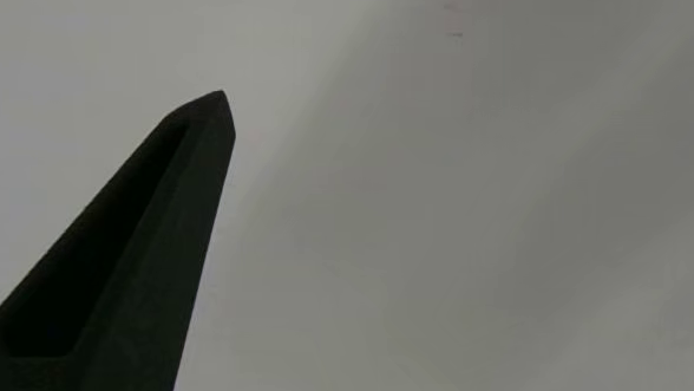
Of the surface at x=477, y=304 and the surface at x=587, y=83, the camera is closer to the surface at x=587, y=83.
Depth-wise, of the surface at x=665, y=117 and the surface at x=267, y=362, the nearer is the surface at x=665, y=117.
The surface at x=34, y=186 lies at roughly 0.331 m from the camera.
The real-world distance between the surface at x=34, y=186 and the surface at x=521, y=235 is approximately 0.197 m.
